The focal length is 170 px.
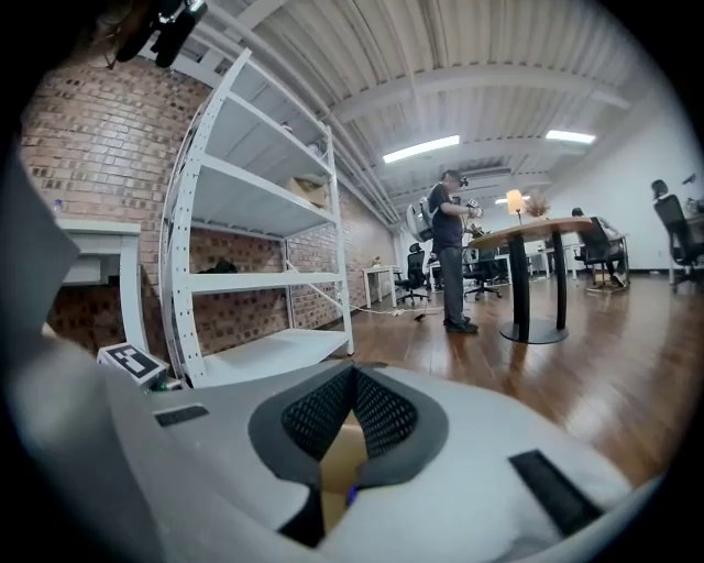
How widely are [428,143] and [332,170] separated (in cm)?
168.8

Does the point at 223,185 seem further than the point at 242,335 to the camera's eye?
No

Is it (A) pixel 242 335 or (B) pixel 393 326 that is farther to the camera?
(B) pixel 393 326

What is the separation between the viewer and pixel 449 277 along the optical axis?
132.0 centimetres

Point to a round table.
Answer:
(528, 236)

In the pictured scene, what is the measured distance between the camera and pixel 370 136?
7.396ft

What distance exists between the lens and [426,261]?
389.9 centimetres

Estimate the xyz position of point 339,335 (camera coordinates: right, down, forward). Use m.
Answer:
(-0.102, 0.406, 1.120)

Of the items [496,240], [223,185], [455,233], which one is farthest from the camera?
[455,233]

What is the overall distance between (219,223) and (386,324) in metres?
1.82

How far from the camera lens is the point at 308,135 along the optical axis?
45.75 inches

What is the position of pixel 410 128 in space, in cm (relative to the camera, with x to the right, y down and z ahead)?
(90.7, -239.2, 203.5)

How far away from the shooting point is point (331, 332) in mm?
1209

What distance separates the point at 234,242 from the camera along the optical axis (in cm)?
105.3

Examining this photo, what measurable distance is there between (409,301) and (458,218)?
2.05 m

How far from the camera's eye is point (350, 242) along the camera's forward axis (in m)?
2.77

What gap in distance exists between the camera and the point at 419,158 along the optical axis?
263.5 centimetres

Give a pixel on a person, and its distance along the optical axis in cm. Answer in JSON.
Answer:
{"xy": [449, 247], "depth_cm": 129.1}

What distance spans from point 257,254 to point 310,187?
70.4 cm
